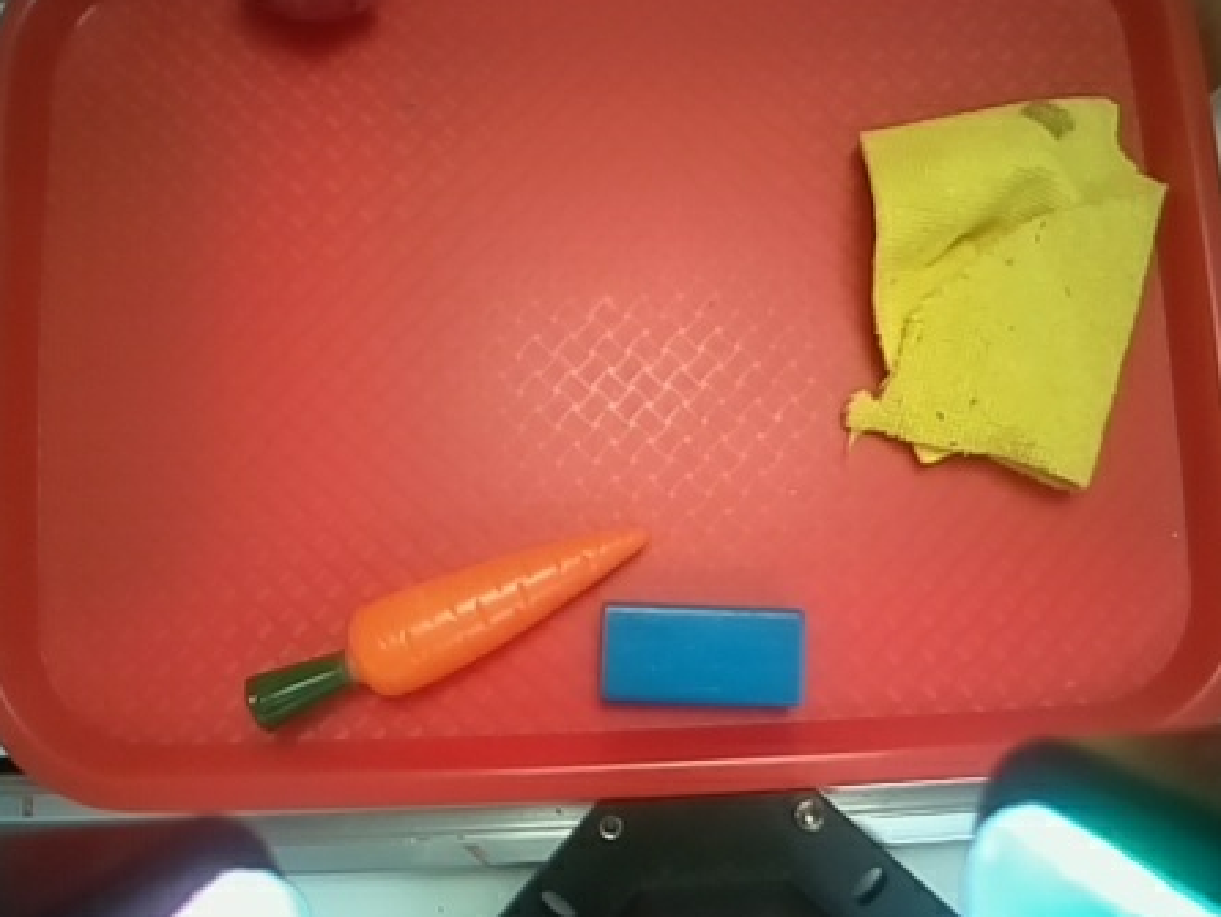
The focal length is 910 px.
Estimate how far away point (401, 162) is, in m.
0.296
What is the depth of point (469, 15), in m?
0.301
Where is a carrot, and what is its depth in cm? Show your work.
Position in the image: (417, 636)
Edge pixels: (247, 704), (641, 547)
Size in the image = √((641 - 247)² + (704 - 547)²) = 424 px
Real size ≈ 12.6 cm
Depth = focal length · real size / size in the image = 910 · 12.6 / 424 = 27.0 cm
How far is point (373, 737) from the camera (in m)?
0.281
